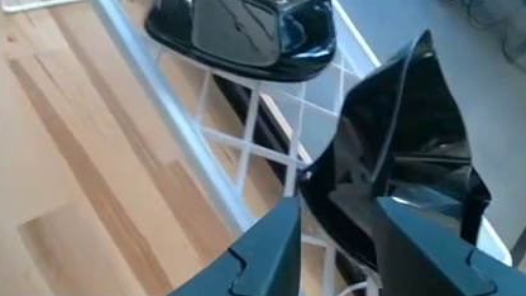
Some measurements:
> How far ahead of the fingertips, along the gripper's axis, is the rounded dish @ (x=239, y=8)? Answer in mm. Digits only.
100
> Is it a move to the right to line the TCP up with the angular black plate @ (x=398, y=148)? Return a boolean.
True
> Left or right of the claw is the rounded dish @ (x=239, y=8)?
left
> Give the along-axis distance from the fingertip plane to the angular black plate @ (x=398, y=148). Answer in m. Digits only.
0.057
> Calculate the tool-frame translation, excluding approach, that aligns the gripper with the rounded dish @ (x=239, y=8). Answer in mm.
left by 40; up by 47
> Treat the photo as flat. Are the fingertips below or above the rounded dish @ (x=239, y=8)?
Below
